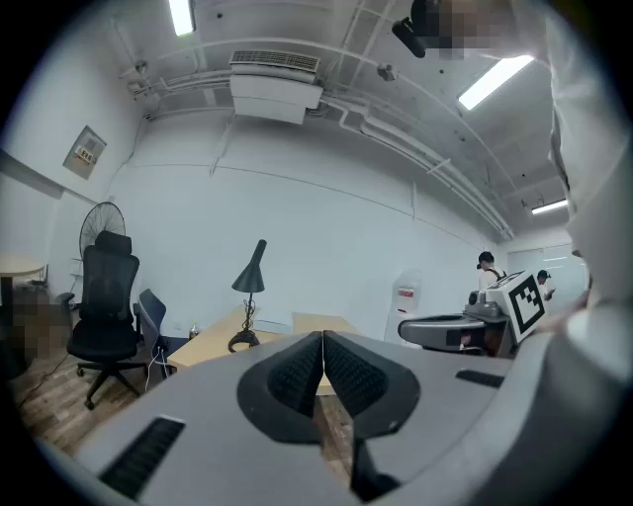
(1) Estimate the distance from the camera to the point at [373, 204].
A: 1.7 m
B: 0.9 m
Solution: A
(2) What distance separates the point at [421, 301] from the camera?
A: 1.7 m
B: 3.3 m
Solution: A
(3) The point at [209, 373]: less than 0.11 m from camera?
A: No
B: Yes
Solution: B
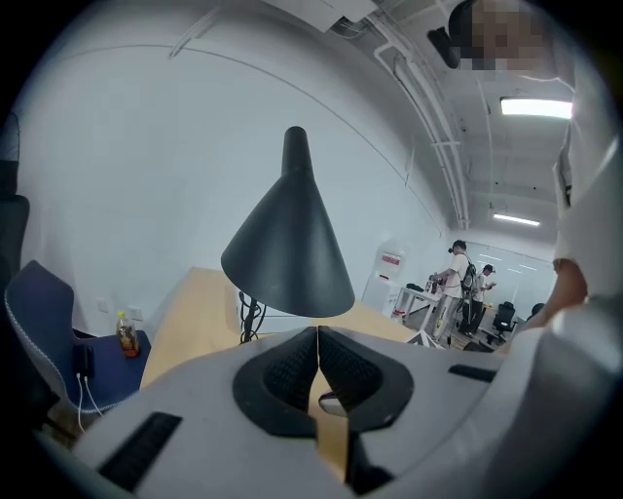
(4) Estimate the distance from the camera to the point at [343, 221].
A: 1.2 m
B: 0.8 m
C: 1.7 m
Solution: A
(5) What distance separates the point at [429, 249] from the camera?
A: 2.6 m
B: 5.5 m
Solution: A
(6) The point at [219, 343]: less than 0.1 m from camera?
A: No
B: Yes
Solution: A
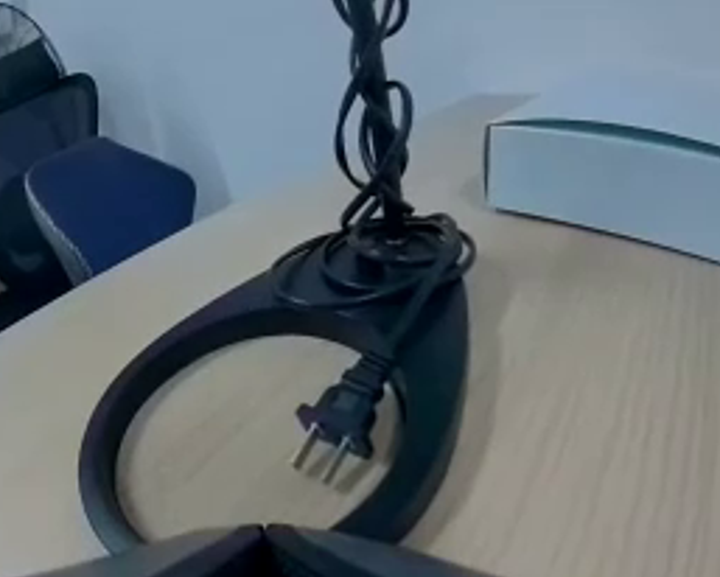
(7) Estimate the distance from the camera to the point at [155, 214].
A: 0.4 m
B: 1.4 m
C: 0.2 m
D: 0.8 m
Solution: D
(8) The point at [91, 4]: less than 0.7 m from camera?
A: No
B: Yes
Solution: A
